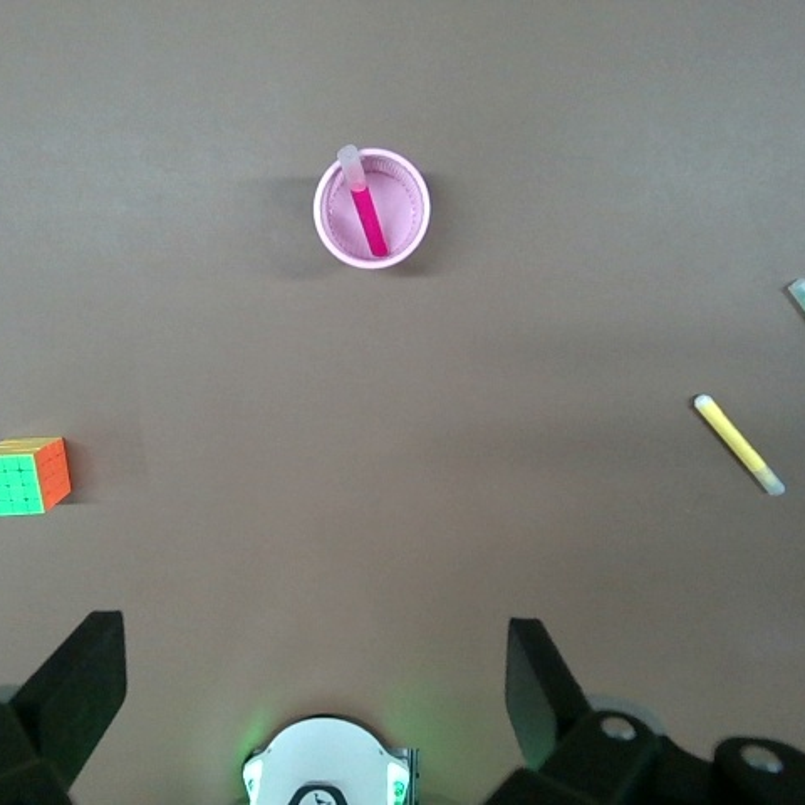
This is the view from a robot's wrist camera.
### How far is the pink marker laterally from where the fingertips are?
Right 0.4cm

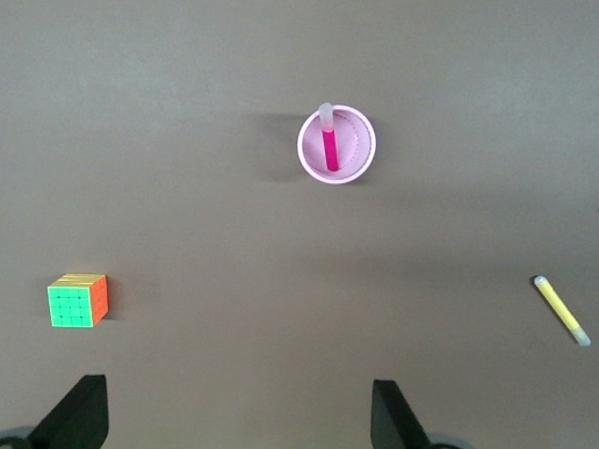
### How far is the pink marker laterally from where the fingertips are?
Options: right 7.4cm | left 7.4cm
right 7.4cm

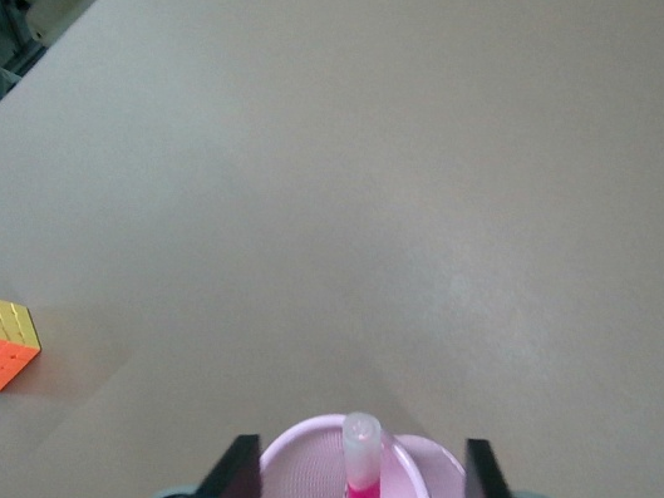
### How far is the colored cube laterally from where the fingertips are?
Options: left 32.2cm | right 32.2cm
left 32.2cm

